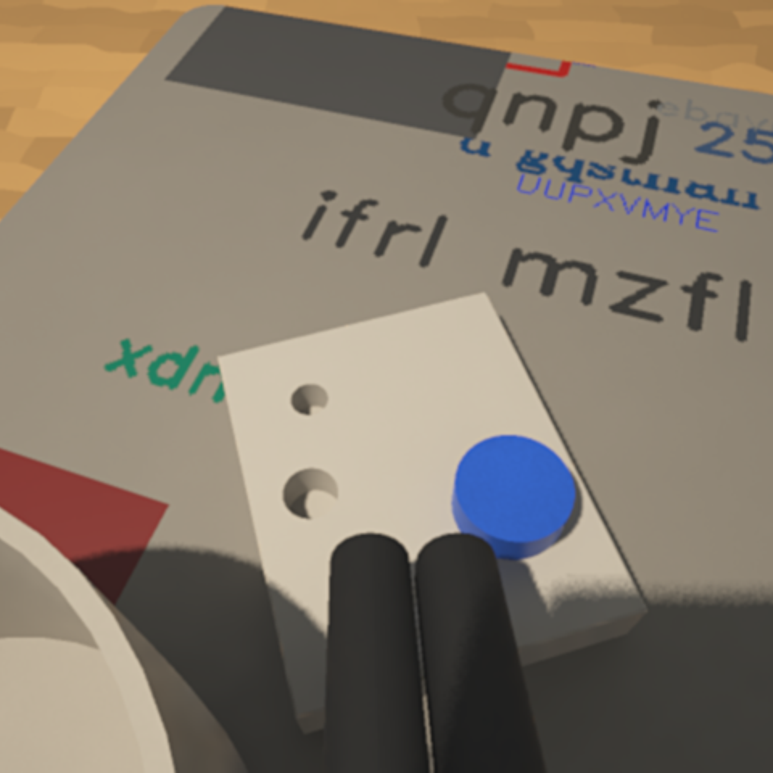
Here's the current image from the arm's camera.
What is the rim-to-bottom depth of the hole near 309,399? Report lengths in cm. 0.9
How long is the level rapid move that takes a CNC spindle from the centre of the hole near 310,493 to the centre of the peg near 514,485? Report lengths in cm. 3.9
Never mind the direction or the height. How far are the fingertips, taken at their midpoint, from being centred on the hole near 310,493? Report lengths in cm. 3.0
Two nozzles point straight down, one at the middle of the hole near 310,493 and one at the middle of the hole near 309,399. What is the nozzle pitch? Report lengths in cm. 2.3
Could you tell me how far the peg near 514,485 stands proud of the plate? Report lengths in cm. 0.9
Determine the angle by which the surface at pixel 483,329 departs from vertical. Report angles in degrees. 90
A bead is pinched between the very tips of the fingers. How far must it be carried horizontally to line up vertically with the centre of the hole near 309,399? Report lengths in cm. 5.0
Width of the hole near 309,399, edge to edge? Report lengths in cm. 0.8
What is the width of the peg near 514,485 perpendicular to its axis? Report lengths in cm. 2.2
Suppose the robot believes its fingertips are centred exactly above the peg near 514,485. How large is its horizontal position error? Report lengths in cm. 2.9
